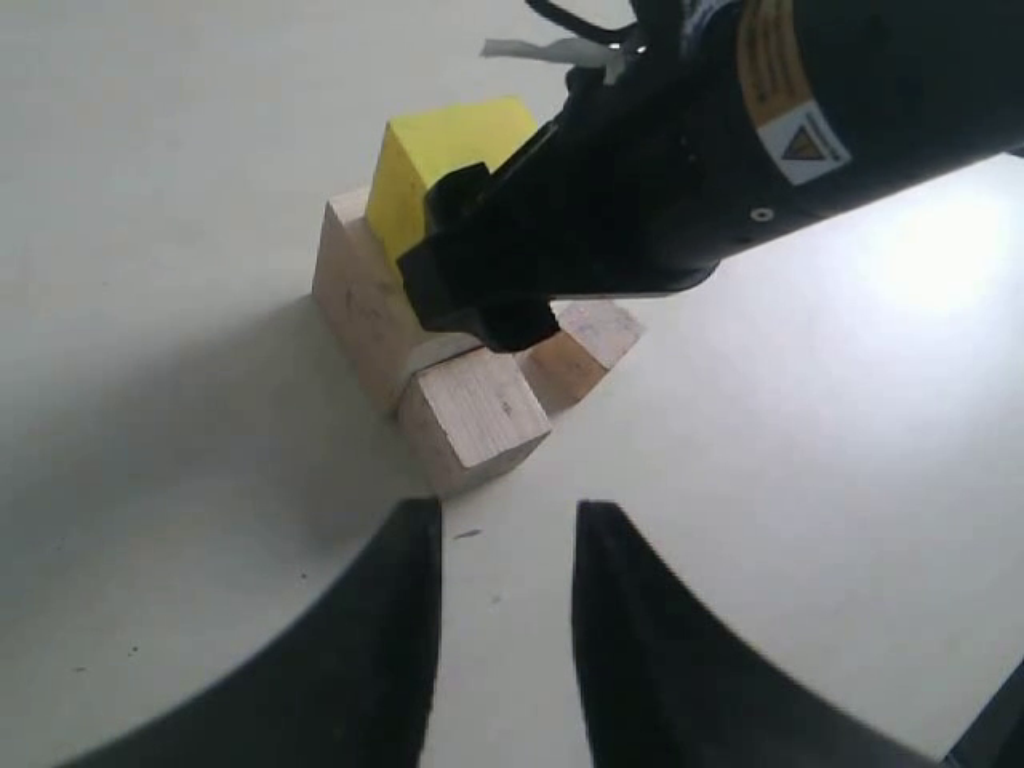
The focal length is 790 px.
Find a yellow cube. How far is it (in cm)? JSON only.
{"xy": [428, 144], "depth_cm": 30.2}
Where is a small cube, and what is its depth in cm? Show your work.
Pixel: (471, 415)
Edges: (413, 448), (529, 386)
Apparent size = √((529 − 413)² + (448 − 386)²) = 132 px
True size ≈ 6.4 cm
Distance from the camera = focal length × true size / apparent size = 790 × 6.4 / 132 = 38.3 cm
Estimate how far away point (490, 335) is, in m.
0.266
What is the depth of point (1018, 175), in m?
0.669
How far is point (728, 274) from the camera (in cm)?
51.4
